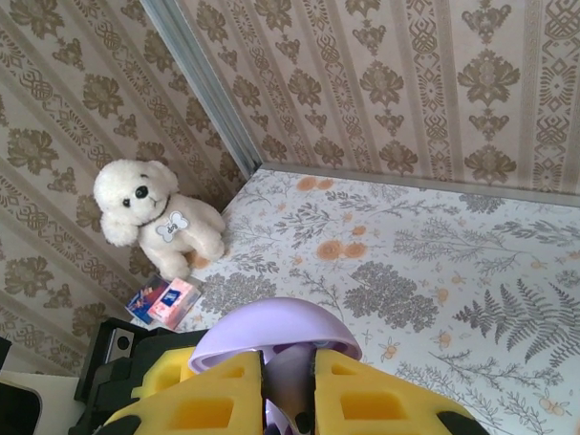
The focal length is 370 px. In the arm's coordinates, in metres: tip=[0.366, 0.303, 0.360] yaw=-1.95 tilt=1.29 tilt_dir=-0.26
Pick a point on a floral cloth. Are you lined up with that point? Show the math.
Floral cloth: at (457, 289)
Where the gripper would land, going straight down: (287, 371)
Gap right in the image ≈ 0.094 m
Gap up in the image ≈ 0.240 m
Image right, in the arm's axes = (cos(yaw), sin(yaw)) = (cos(-1.95), sin(-1.95)) = (-0.370, -0.929)
Image up, in the arm's axes = (-sin(yaw), cos(yaw)) = (0.929, -0.370)
Move = gap right * image right + gap up * image up = 0.094 * (-0.370, -0.929) + 0.240 * (0.929, -0.370) = (0.188, -0.176) m
Target = tip + move = (0.366, 0.303) + (0.188, -0.176) = (0.554, 0.127) m
Length of the move = sqrt(0.188^2 + (-0.176)^2) = 0.258 m
Lined up (within 0.02 m)? 0.258 >= 0.02, so no
